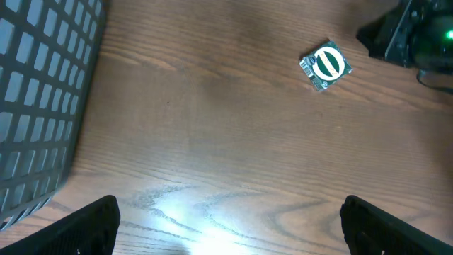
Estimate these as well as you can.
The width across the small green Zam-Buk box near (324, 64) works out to 6.9 centimeters.
